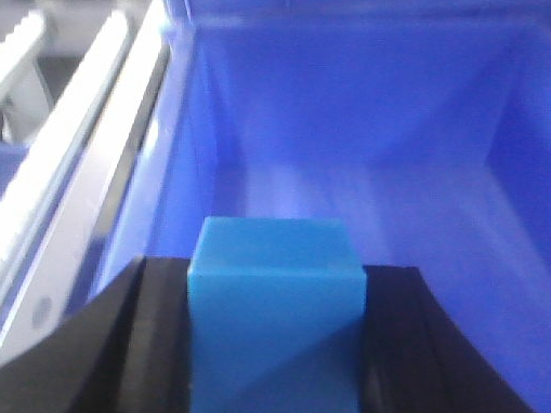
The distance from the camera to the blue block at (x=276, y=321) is 0.10 metres.
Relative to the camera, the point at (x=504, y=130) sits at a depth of 0.56 metres.
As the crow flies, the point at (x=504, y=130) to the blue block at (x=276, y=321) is 0.53 metres.
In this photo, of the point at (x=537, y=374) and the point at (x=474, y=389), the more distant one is the point at (x=537, y=374).
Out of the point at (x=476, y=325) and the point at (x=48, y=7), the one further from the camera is the point at (x=48, y=7).
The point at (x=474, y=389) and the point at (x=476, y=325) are 0.40 metres apart.
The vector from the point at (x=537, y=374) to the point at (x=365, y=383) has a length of 0.38 metres.
